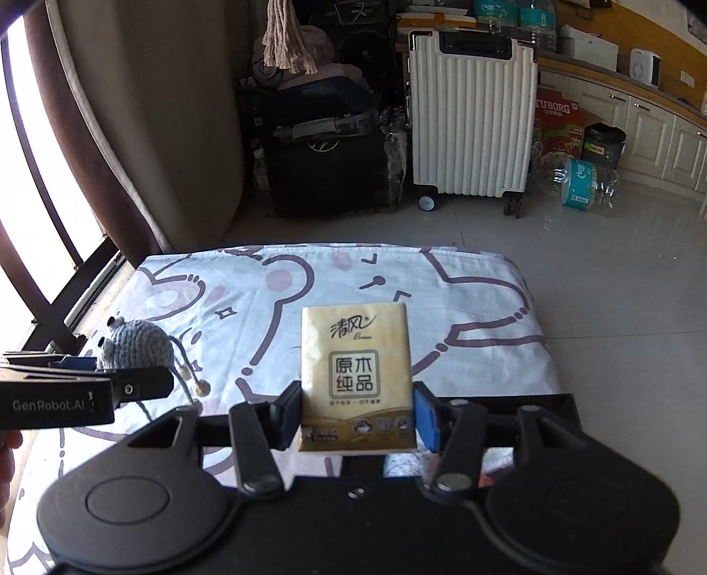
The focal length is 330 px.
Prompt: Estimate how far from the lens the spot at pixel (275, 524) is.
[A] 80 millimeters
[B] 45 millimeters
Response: [B] 45 millimeters

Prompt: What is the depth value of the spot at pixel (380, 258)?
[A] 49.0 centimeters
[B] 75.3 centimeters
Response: [A] 49.0 centimeters

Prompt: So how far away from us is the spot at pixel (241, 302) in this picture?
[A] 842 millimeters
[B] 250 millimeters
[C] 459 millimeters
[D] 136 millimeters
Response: [C] 459 millimeters

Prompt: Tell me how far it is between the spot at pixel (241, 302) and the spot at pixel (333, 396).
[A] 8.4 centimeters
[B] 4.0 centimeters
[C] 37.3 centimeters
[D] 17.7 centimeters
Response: [C] 37.3 centimeters

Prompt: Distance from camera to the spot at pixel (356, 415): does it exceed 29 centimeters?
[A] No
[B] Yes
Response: [A] No

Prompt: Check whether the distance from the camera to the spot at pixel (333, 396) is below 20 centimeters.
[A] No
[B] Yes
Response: [B] Yes

